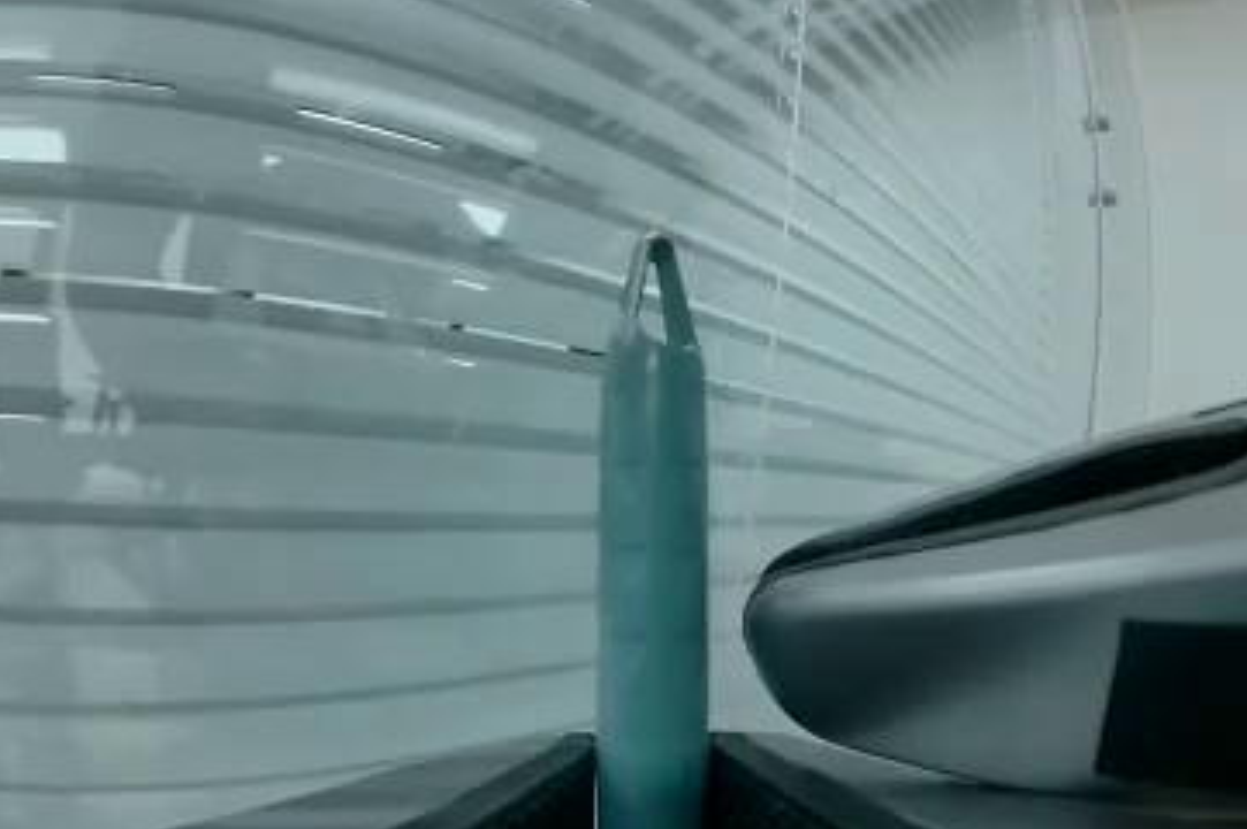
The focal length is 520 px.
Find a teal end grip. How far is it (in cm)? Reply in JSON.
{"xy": [651, 751], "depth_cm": 9.6}
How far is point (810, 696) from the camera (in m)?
0.072
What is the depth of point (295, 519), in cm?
11.3
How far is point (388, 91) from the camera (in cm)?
10.8
